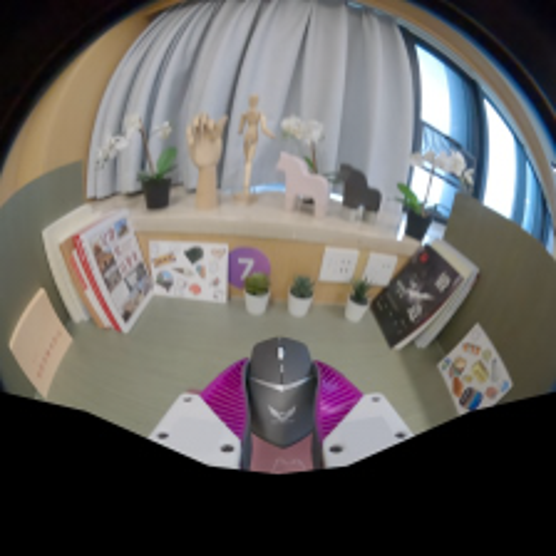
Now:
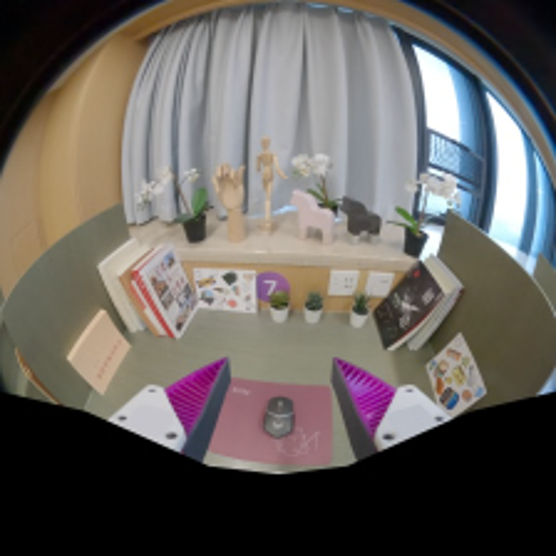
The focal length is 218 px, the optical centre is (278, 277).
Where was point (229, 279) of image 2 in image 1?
[193, 256]
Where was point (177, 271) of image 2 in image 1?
[129, 244]
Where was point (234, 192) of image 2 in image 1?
[210, 146]
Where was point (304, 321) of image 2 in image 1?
[287, 313]
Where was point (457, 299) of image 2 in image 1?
[473, 285]
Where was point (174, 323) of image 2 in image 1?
[121, 312]
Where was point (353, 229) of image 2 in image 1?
[350, 202]
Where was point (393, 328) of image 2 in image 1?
[400, 322]
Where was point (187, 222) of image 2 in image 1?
[148, 181]
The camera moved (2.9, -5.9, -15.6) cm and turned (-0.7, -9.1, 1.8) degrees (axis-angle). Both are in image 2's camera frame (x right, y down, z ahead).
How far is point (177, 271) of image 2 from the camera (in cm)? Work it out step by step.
In image 1: (129, 244)
Lens distortion: too large to triangulate
Estimated depth ≈ 64.1 cm
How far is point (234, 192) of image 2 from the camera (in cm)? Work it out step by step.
In image 1: (210, 146)
Lens distortion: too large to triangulate
Estimated depth ≈ 59.6 cm
